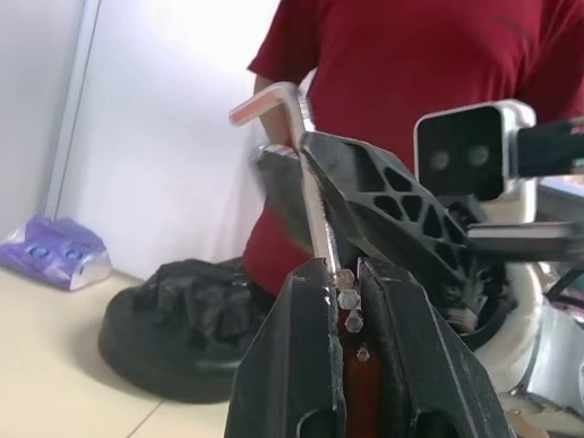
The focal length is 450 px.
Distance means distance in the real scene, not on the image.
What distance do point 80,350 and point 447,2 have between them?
0.61 meters

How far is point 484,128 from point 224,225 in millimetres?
875

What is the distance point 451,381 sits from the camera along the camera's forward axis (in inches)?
2.42

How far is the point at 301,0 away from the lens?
0.69 meters

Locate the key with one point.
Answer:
(310, 187)

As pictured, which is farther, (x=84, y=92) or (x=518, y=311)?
(x=84, y=92)

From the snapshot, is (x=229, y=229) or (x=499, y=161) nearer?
(x=499, y=161)

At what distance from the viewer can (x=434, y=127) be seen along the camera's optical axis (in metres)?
0.19

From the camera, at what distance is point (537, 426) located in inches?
8.06

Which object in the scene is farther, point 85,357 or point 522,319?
point 85,357

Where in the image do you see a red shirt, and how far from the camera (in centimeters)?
(426,54), 58.1 centimeters

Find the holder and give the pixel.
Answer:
(361, 386)

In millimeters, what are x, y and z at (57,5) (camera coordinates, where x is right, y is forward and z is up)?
(-432, 841, 395)

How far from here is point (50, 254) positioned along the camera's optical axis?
614mm

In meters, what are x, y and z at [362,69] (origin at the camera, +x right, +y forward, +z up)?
(0.095, 0.610, 0.201)

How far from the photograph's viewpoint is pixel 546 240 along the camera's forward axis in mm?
137

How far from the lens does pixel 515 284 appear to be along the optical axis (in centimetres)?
16.1

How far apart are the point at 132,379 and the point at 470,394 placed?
448 mm

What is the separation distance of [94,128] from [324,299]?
97.9 cm

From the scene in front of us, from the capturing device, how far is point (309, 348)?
6.5cm
